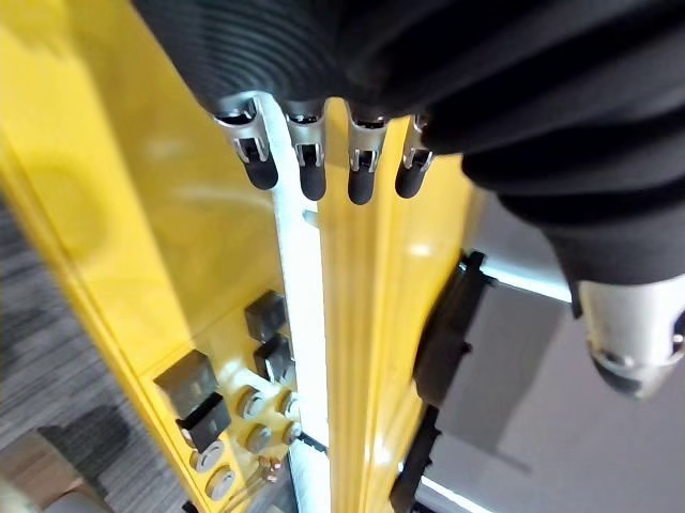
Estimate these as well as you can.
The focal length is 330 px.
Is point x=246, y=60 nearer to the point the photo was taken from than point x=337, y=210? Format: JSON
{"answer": true}
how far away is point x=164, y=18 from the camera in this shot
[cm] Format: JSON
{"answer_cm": 6.5}
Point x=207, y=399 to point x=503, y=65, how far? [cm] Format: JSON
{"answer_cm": 82.8}
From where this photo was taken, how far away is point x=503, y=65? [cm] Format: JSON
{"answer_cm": 5.6}
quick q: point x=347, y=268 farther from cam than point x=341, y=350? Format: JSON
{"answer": false}
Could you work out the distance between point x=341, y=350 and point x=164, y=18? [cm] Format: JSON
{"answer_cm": 31.1}
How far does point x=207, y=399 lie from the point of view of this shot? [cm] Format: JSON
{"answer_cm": 74.1}
